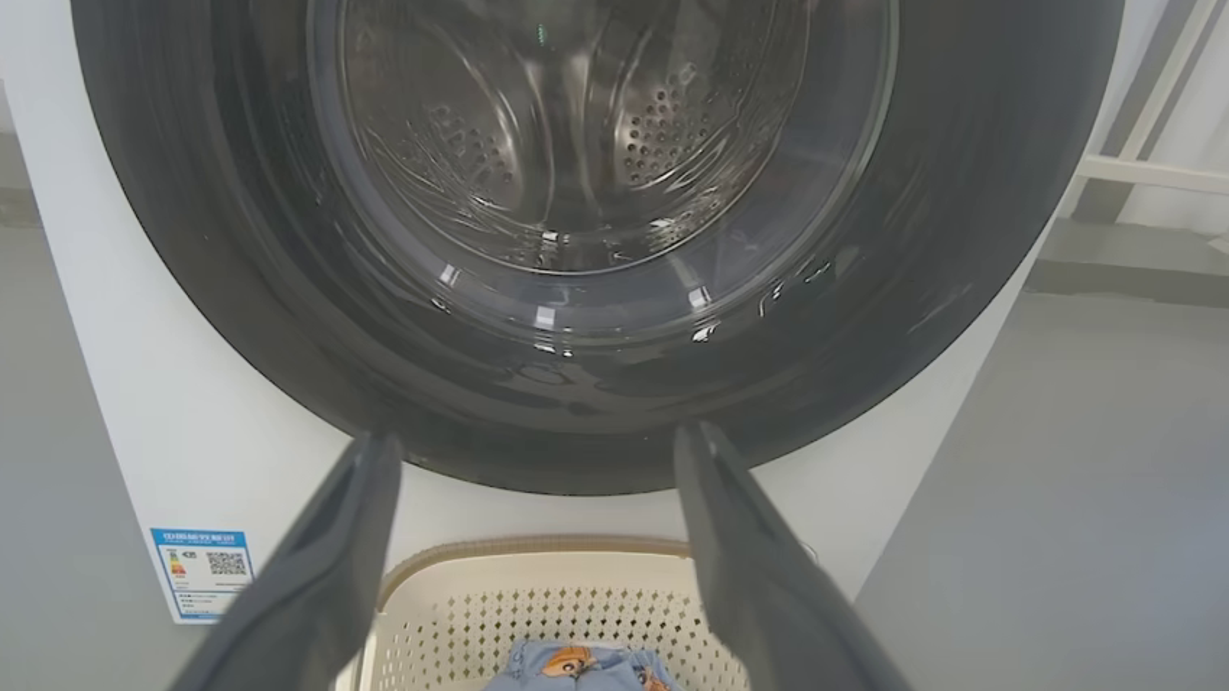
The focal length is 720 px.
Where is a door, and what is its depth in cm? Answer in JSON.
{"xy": [1021, 103], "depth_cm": 33.1}
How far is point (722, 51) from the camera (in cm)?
39.6
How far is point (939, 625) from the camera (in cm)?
64.1
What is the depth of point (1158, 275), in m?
1.286
